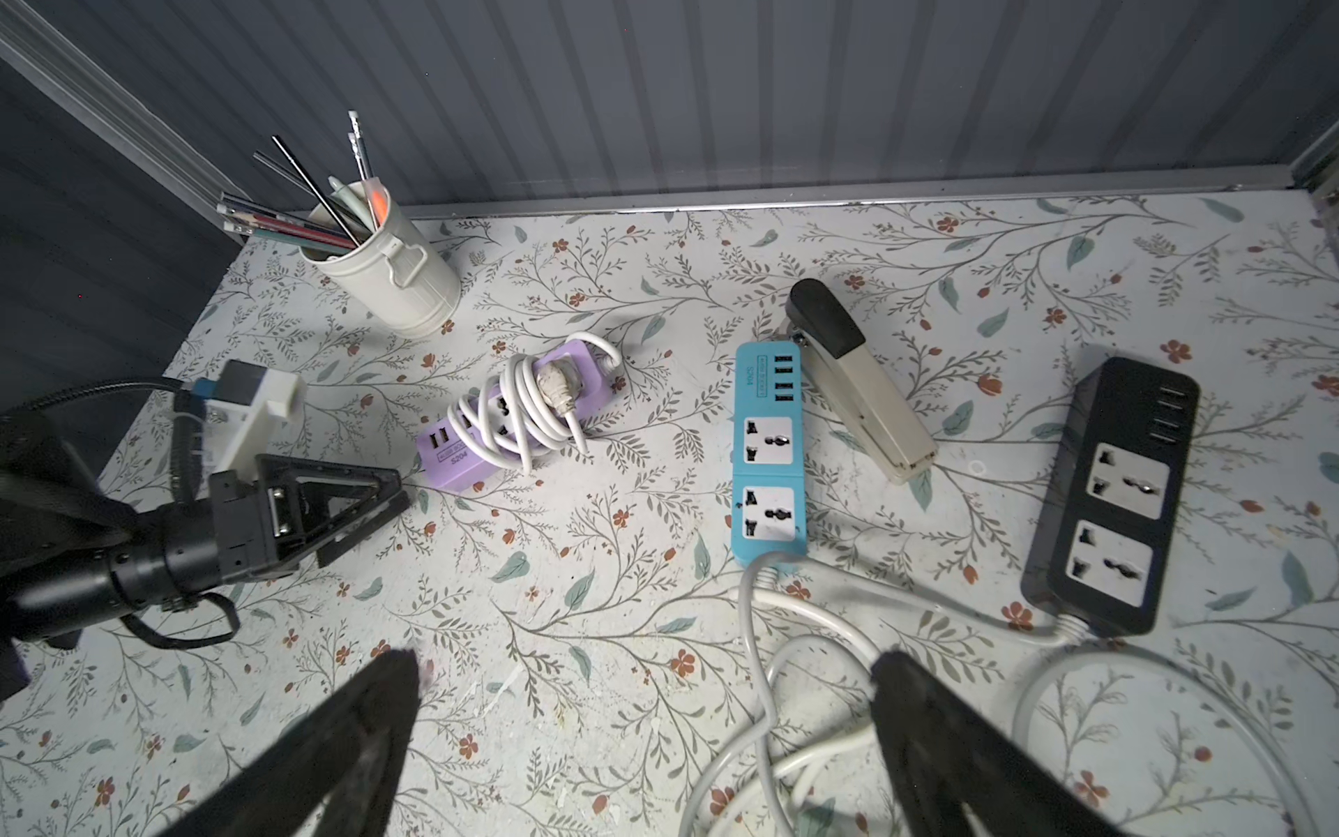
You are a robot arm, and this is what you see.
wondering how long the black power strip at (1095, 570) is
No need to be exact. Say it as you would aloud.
One hundred fifty-nine millimetres.
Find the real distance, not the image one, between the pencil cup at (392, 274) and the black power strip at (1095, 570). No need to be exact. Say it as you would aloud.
Five hundred fifty-two millimetres.
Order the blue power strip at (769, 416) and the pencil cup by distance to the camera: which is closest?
The blue power strip.
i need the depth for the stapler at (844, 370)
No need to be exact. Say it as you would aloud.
Three hundred twenty-eight millimetres.
